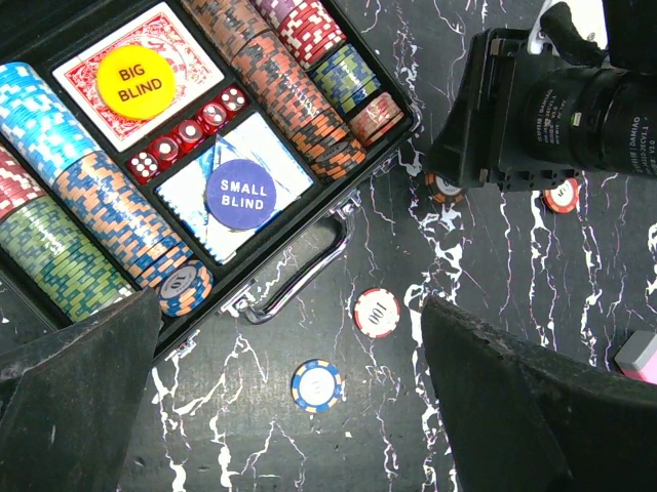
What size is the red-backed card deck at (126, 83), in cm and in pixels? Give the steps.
True size ≈ 8.8 cm
Endpoints: (86, 112), (192, 37)
Size in pixels = √((192 − 86)² + (112 − 37)²) = 130 px
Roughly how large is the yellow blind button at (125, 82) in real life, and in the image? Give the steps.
True size ≈ 4.8 cm
Endpoints: (97, 82), (175, 82)
Size in pixels = 175 − 97 = 78 px
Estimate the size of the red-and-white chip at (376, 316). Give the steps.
True size ≈ 3.9 cm
Endpoints: (376, 288), (376, 337)
Size in pixels = 337 − 288 = 49 px
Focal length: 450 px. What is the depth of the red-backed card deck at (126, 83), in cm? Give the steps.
Depth = focal length × true size ÷ size in pixels = 450 × 8.8 ÷ 130 = 30.5 cm
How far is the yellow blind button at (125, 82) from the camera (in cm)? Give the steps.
Depth = focal length × true size ÷ size in pixels = 450 × 4.8 ÷ 78 = 27.7 cm
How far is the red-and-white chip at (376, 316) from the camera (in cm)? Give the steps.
Depth = focal length × true size ÷ size in pixels = 450 × 3.9 ÷ 49 = 35.8 cm
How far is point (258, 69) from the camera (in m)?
0.299
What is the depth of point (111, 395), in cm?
11.3
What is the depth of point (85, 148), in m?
0.266
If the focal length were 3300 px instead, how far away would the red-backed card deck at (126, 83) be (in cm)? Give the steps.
Depth = focal length × true size ÷ size in pixels = 3300 × 8.8 ÷ 130 = 223.4 cm
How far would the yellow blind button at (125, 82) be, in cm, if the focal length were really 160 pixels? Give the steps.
Depth = focal length × true size ÷ size in pixels = 160 × 4.8 ÷ 78 = 9.8 cm
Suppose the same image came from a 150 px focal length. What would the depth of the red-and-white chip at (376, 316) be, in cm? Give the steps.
Depth = focal length × true size ÷ size in pixels = 150 × 3.9 ÷ 49 = 11.9 cm
